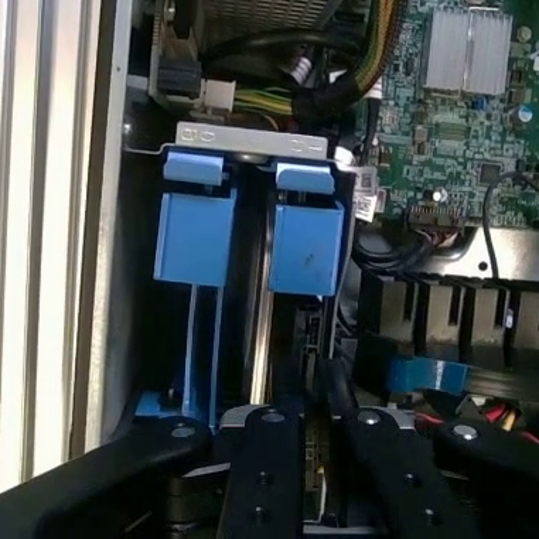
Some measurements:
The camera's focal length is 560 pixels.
Query: In a left-right mirrored copy of this photo, which side shows the finned silver heatsink seen at (x=467, y=51), left or right?
Result: left
Query: With x increasing rightward, is the step dx from the finned silver heatsink seen at (x=467, y=51) to the image centre positive?
Result: no
